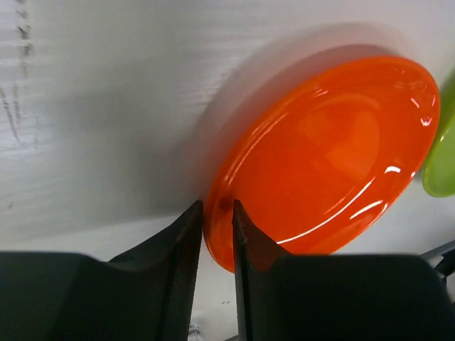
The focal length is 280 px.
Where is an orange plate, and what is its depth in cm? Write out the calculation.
Position in the image: (325, 159)
Edges: (210, 251), (433, 80)
Apparent span = sqrt((433 - 210)**2 + (251 - 80)**2) = 281 px
Real span ~ 14.8 cm
Distance from the camera = focal length * real span / apparent span = 280 * 14.8 / 281 = 14.7 cm
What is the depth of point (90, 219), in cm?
12.8
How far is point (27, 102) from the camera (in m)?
0.090
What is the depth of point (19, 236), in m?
0.118
